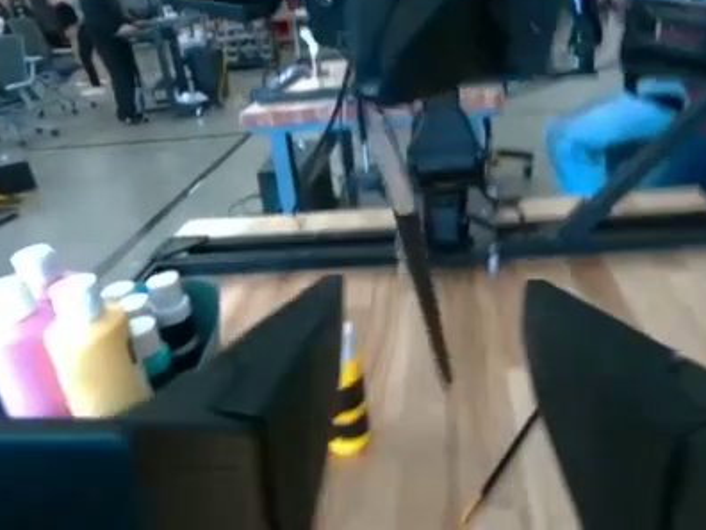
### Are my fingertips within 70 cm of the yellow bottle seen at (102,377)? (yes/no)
Yes

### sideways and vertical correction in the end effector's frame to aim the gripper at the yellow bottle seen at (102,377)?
19.5 cm left; 17.0 cm down

